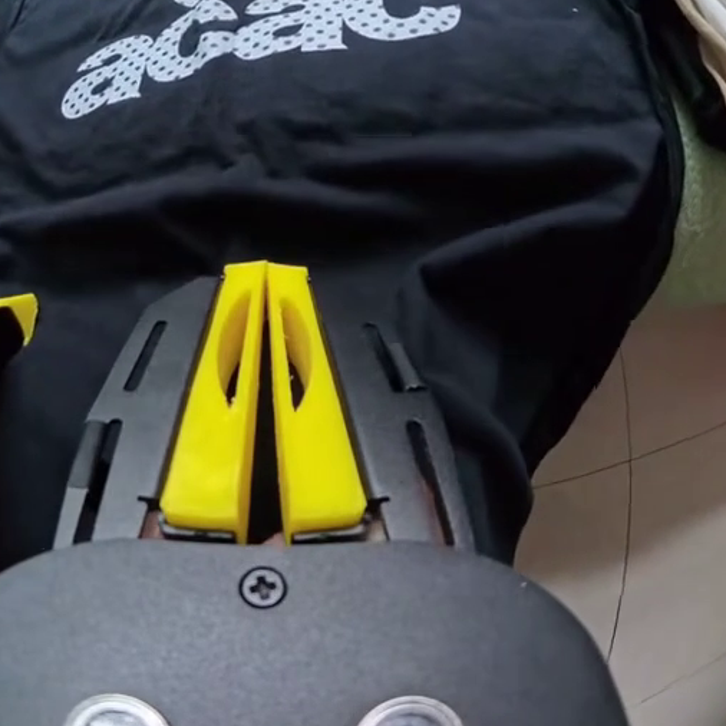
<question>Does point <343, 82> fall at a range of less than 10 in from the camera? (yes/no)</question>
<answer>Yes.</answer>
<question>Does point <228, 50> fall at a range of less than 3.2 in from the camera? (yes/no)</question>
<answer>No.</answer>
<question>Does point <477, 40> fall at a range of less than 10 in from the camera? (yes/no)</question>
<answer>Yes.</answer>
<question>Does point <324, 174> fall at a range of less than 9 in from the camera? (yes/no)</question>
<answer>Yes.</answer>
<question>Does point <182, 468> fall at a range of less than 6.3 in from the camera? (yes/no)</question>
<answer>Yes.</answer>
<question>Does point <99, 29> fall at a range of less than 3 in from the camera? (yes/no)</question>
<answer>No.</answer>
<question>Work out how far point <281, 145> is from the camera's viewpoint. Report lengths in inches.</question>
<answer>Roughly 6.5 in.</answer>
